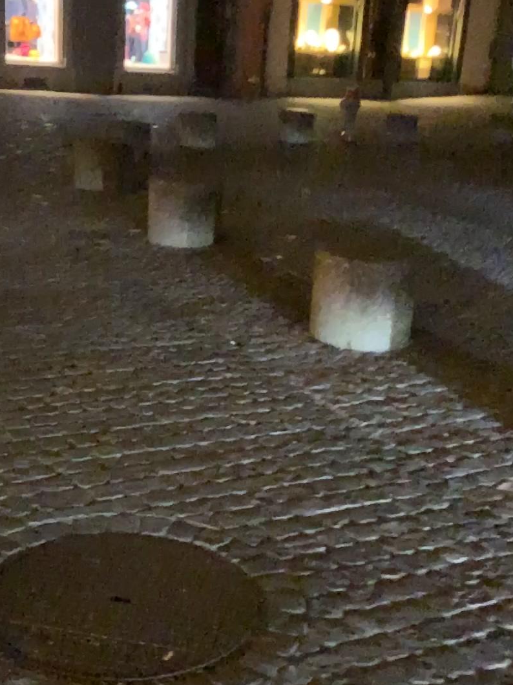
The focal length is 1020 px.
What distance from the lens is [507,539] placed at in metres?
3.03

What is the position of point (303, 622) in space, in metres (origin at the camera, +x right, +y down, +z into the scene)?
(0.12, 0.70, 2.50)

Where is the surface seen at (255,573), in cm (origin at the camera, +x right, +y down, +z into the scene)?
(0, 62, 270)

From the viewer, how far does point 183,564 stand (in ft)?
8.87

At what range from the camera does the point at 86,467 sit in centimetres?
328

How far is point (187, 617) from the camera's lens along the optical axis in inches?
96.9

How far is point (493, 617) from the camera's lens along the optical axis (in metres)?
2.60

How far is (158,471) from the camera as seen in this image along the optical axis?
10.8 feet

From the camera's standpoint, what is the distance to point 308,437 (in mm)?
3687

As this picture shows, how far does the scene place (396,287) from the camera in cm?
491

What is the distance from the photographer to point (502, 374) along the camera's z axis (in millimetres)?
4505
